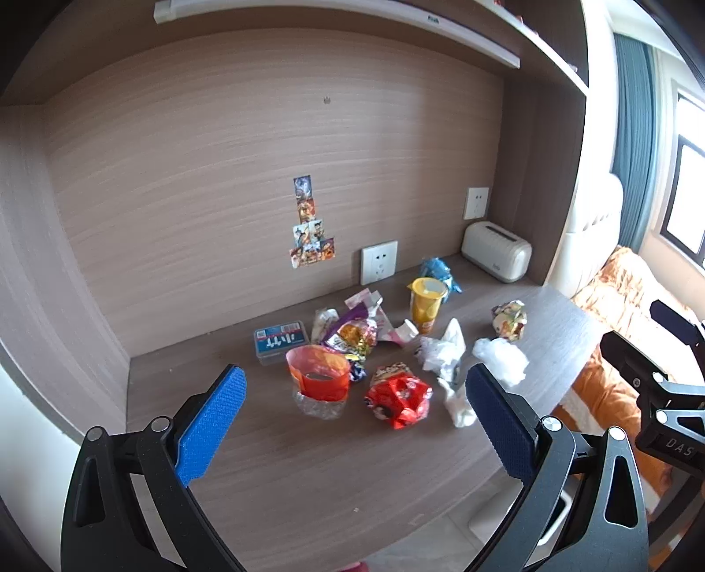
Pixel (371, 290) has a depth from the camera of 0.561 m.
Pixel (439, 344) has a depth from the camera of 0.364 m.
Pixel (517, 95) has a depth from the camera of 0.427 m.
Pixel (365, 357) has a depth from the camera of 0.412 m.
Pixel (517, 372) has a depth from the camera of 0.343 m.
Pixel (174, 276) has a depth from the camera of 0.367 m.
